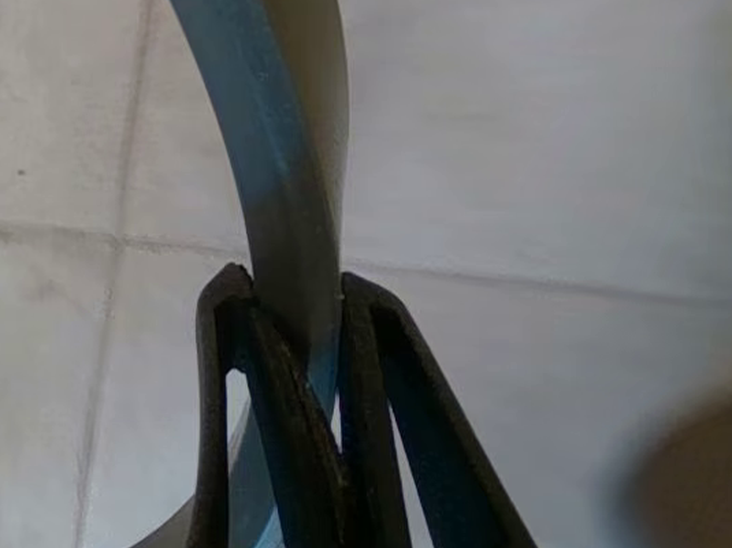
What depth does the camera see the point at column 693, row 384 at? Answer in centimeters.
About 35.2 cm from the camera.
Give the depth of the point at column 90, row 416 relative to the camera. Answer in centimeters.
The point at column 90, row 416 sits about 30.1 cm away.
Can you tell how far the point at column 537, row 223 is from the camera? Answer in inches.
It's roughly 11.9 in from the lens.
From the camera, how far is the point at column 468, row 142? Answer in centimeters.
Maybe 27.8 cm.
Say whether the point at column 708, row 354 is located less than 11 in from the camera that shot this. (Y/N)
N
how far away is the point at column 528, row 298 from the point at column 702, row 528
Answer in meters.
Best guess: 0.099 m.
